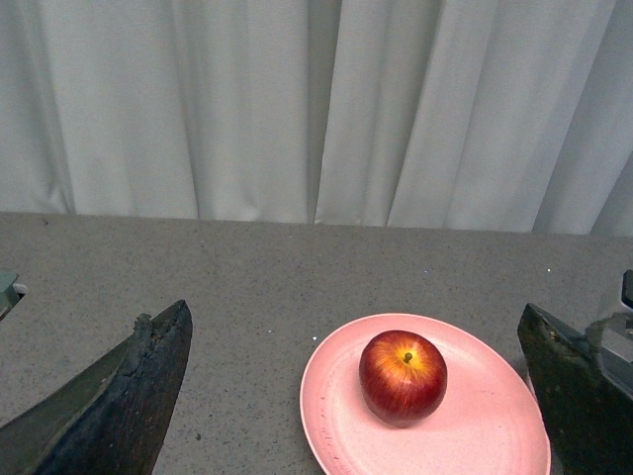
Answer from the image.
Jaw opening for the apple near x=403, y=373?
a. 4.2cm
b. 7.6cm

b

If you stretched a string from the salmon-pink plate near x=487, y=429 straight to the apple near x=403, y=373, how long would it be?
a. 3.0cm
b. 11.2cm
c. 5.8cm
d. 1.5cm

b

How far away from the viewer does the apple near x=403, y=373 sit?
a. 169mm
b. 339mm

b

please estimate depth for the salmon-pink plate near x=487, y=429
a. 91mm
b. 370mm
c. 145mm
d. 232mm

b

